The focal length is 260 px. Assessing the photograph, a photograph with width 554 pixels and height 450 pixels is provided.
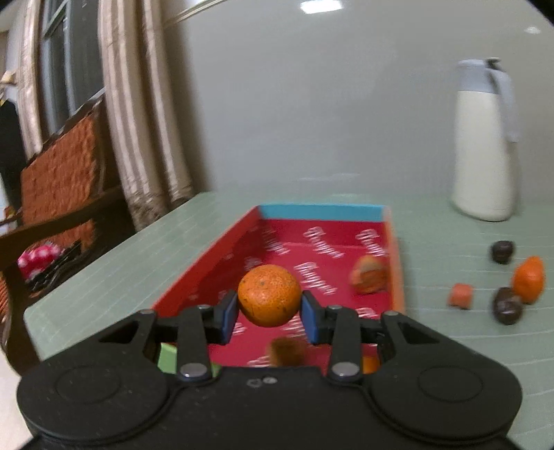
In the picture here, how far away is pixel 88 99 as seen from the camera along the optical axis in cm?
89.6

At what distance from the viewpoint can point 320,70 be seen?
0.454 m

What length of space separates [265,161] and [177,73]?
1.210ft

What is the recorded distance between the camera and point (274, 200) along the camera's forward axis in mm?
530

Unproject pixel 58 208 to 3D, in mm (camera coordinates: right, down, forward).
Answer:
(-912, -107, 820)

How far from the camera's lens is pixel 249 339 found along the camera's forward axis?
205 millimetres

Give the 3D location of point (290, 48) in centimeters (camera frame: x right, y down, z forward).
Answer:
(3.9, -40.0, 45.4)

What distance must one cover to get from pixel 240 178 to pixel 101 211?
1.369ft

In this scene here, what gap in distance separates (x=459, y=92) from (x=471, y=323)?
352mm

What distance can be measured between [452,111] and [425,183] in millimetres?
167

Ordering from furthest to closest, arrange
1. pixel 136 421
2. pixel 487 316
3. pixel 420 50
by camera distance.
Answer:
pixel 420 50 > pixel 487 316 > pixel 136 421

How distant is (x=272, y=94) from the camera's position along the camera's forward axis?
520 millimetres

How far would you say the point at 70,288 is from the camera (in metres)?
0.304

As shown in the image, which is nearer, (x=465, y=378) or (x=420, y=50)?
(x=465, y=378)

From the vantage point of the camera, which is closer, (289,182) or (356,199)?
(356,199)

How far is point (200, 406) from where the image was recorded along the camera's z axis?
0.154 feet

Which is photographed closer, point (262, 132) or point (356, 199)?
point (356, 199)

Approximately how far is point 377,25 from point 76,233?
1059mm

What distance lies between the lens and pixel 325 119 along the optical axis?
500 mm

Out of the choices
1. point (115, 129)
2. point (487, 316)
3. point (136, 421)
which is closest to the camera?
point (136, 421)

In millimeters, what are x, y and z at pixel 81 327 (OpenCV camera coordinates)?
(-220, 108, 224)

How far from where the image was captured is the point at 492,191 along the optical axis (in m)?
0.289

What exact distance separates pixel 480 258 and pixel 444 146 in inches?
11.03
